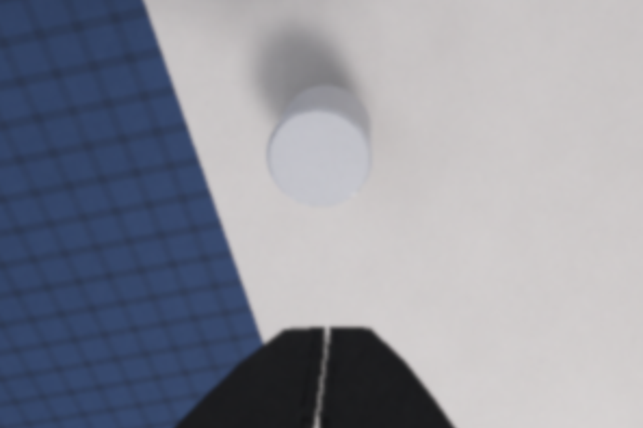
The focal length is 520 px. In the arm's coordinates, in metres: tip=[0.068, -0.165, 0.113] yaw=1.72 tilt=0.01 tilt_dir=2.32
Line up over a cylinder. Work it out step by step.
Cylinder: pixel (321, 148)
Going straight down, the gripper lands at: (347, 166)
Gap right in the picture ≈ -0.006 m
Gap up in the picture ≈ 0.017 m
Picture right, in the arm's axes = (cos(yaw), sin(yaw)) = (cos(1.72), sin(1.72)) = (-0.149, 0.989)
Picture up, in the arm's axes = (-sin(yaw), cos(yaw)) = (-0.989, -0.149)
Move = gap right × picture right + gap up × picture up = -0.006 × (-0.149, 0.989) + 0.017 × (-0.989, -0.149) = (-0.016, -0.008) m
Goal = tip + move = (0.068, -0.165) + (-0.016, -0.008) = (0.052, -0.173) m
Length of the move = √((-0.016)² + (-0.008)²) = 0.018 m
Already lined up (within 0.02 m)? 0.018 < 0.02, so yes
